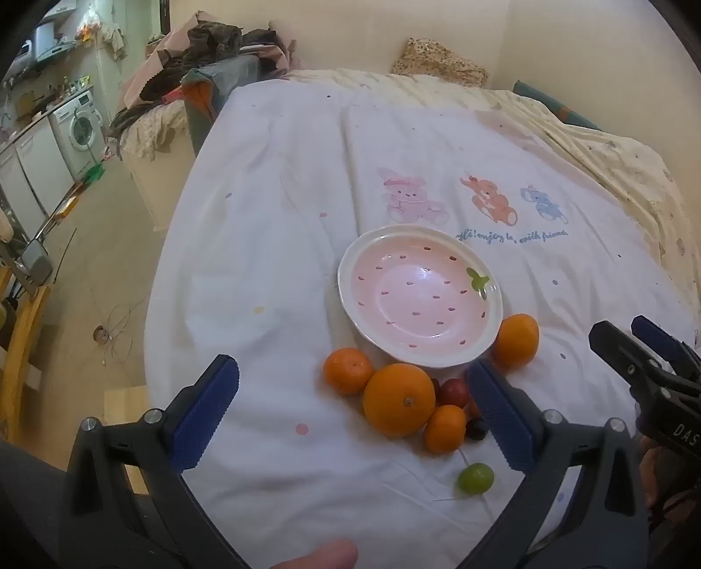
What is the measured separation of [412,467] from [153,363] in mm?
281

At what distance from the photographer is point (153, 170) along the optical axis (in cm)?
63.2

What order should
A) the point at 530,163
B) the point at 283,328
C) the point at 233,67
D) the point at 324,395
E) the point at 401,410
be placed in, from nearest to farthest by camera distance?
the point at 401,410 → the point at 324,395 → the point at 283,328 → the point at 233,67 → the point at 530,163

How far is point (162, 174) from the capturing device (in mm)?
654

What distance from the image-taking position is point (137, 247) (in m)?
0.95

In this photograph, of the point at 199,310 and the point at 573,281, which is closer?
the point at 199,310

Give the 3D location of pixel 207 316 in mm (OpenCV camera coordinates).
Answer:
(-142, 32, 243)

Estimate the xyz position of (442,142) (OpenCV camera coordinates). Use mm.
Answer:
(224, -347, 570)

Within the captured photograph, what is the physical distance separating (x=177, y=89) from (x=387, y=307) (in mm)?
784

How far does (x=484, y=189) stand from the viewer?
466 millimetres

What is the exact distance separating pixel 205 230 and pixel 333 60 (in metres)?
1.41

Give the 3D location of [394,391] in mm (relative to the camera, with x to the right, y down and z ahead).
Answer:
(34, 83, 197)

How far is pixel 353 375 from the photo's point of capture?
220 mm

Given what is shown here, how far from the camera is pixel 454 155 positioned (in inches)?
21.13

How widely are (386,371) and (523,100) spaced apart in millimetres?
1428

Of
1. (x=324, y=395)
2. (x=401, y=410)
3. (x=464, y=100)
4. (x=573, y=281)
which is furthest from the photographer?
(x=464, y=100)

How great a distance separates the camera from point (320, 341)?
25.8 cm

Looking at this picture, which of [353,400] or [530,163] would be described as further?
[530,163]

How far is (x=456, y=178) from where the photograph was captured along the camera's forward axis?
47.5 cm

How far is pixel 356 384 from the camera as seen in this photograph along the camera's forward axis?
0.22 m

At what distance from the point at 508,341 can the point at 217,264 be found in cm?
33.0

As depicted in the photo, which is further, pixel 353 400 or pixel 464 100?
pixel 464 100

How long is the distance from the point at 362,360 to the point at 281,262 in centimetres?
14.8
